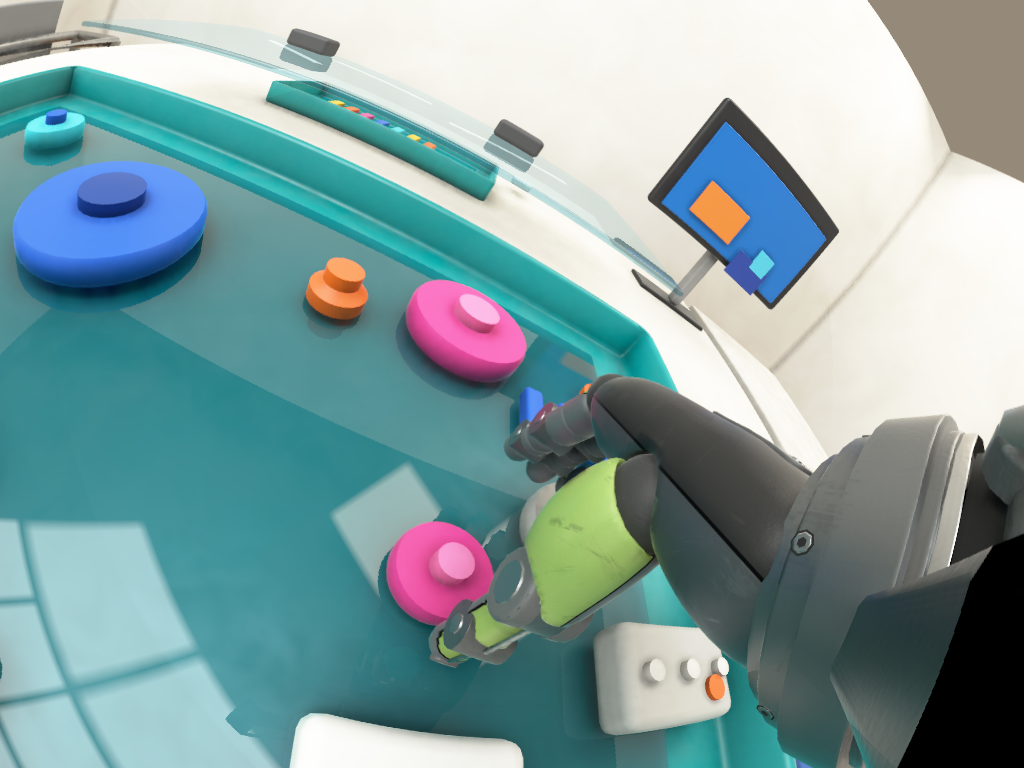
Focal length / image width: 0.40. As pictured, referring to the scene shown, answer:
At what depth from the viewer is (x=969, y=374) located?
95.2 cm

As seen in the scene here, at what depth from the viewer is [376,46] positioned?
44.95 inches

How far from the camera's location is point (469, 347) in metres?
0.280

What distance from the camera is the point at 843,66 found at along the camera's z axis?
1.009m

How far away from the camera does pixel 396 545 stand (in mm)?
160

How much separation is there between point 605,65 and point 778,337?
65.88 inches

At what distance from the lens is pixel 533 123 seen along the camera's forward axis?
1370 mm

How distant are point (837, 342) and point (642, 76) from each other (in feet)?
5.466

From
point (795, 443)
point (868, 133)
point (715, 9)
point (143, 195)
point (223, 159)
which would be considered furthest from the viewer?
point (868, 133)

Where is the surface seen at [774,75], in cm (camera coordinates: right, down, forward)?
(111.6, -131.1, 112.7)

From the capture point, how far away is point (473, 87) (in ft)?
4.186

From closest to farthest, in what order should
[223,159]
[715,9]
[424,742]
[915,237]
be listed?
[424,742] < [223,159] < [715,9] < [915,237]

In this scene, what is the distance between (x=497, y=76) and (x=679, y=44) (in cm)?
74.2

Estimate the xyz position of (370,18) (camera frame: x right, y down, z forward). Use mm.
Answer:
(-546, -1411, 1061)

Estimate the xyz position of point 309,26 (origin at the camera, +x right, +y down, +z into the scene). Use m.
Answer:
(-0.812, -1.433, 1.045)

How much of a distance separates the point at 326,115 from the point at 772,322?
220.6cm

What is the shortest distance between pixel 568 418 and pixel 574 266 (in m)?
0.628

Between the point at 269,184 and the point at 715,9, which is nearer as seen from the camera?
the point at 269,184

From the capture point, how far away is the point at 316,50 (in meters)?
0.489

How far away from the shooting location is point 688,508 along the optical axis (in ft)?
0.222

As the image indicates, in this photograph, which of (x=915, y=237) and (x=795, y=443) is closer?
(x=795, y=443)

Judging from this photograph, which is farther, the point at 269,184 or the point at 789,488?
the point at 269,184

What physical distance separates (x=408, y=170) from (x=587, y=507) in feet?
2.297
